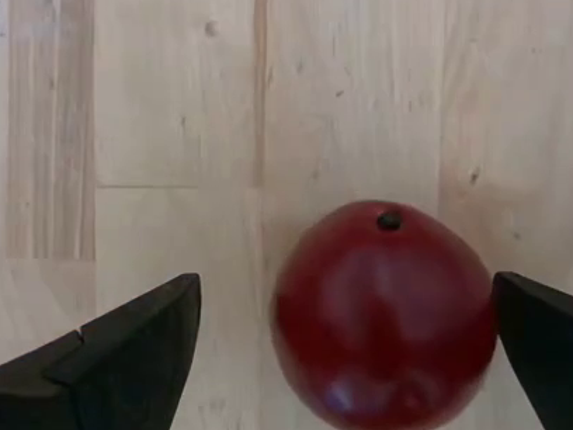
Input: Taking depth into account, what's the distance between pixel (14, 58) and the dark red round fruit at (384, 319)? Reply in plain English.
Output: Straight-line distance, pixel (14, 58) to the dark red round fruit at (384, 319): 12.1 cm.
Input: Length of the straight line joining pixel (145, 158) and pixel (379, 367)? Use a full sentence.
Output: A straight line from pixel (145, 158) to pixel (379, 367) would be 8.3 cm long.
Input: In this picture, how far from the camera is the dark red round fruit at (384, 319)? Use a full sentence.
Output: The dark red round fruit at (384, 319) is at a depth of 8.2 cm.
Input: Compared with pixel (145, 158), is pixel (451, 418) closer to the camera? Return a boolean.
Output: True
Input: Of the two, pixel (170, 325) and pixel (343, 179), which is closest to the camera? Use a full sentence.
Output: Between pixel (170, 325) and pixel (343, 179), the one closer to the camera is pixel (170, 325).
Input: Compute the depth of pixel (14, 58) in camera coordinates. Use a full sentence.
Output: Pixel (14, 58) sits 12.8 cm from the camera.
